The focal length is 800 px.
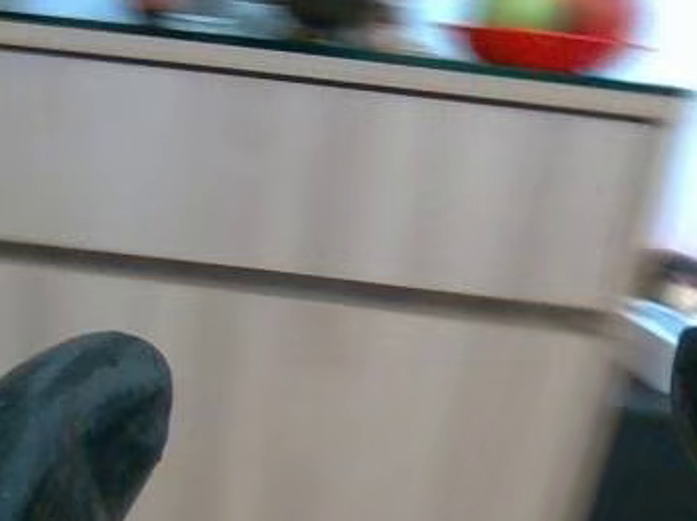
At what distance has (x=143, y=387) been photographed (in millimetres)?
89

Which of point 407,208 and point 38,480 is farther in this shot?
point 407,208

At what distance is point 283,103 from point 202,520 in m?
0.38

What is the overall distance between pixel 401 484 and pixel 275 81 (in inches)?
14.60

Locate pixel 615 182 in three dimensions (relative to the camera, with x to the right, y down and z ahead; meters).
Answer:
(0.213, -0.061, 0.665)

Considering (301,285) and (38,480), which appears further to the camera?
(301,285)

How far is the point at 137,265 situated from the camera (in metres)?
0.65

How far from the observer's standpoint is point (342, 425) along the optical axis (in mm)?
696

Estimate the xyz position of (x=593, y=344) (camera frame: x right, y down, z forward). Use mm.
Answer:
(209, 74, 696)

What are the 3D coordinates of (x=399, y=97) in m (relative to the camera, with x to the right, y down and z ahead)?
(0.039, -0.125, 0.637)

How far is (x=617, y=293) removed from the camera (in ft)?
2.25

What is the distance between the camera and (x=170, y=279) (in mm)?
650

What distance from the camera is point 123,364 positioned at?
0.09 metres

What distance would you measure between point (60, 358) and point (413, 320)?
0.60m

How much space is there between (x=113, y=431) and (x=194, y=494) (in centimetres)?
66.0

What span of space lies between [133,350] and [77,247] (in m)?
0.58

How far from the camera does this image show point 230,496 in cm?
70.4

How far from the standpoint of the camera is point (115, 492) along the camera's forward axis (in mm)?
81

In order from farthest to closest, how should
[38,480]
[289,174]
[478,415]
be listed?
[478,415]
[289,174]
[38,480]

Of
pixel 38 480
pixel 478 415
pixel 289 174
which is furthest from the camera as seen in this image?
pixel 478 415

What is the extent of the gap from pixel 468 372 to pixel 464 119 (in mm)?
213

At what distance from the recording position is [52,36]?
600mm
